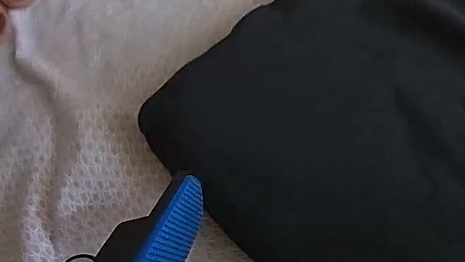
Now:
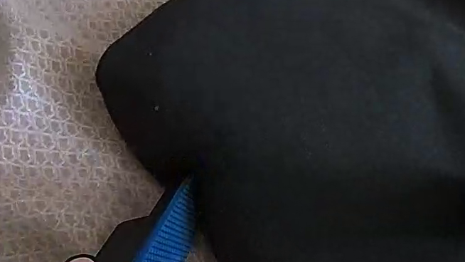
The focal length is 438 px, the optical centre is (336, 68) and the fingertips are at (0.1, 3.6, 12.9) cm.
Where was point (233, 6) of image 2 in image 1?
[234, 66]
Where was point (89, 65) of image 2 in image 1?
[134, 122]
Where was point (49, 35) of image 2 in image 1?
[102, 105]
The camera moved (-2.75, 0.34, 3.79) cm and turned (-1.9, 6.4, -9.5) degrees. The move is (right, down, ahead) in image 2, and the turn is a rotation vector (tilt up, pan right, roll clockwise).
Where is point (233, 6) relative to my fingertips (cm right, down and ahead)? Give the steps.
Match in image 1: (234, 66)
Lens distortion: small
Corrected for the turn = (234, 66) rotated by (1.9, -6.4, 9.5) degrees = (184, 30)
Disparity in x = 184 - 233 = -49 px
Pixels from centre = 184 - 336 = -152 px
Depth = (focal length * move right - pixels from centre * move ahead) / disparity = (438 * (-2.75) - (-152) * 3.79) / (-49) = (-1204.5 - (-576.08)) / (-49) = -628.42 / (-49) = 12.8 cm
Right of the camera: about -3.1 cm
Down from the camera: about -1.9 cm
From the fingertips = (right, down, depth) - fingertips = (-3.1, -1.9, 12.8) - (0.1, 3.6, 12.9) = (-3.2, -5.5, -0.1) cm
Between the fingers? no
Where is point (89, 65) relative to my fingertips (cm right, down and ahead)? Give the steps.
Match in image 1: (134, 122)
Lens distortion: too large to triangulate
Depth: about 12.4 cm
Right of the camera: about -7.9 cm
Down from the camera: about -0.1 cm
From the fingertips = (right, down, depth) - fingertips = (-7.9, -0.1, 12.4) - (0.1, 3.6, 12.9) = (-8.0, -3.7, -0.5) cm
Between the fingers? no
